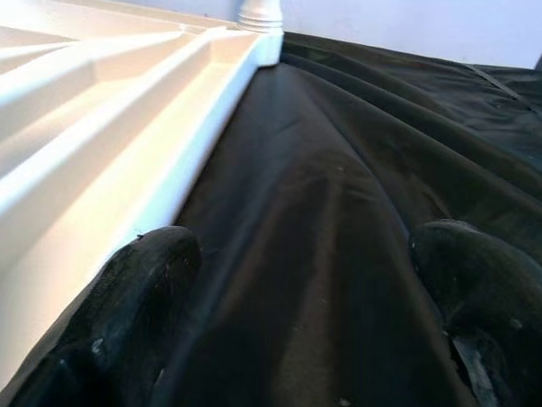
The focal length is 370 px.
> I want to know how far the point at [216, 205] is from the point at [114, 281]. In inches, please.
4.7
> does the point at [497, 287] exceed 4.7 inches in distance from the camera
nope
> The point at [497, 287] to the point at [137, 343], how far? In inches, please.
2.6
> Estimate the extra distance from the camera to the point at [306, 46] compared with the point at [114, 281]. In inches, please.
17.6
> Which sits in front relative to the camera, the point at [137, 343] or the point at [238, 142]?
point at [137, 343]
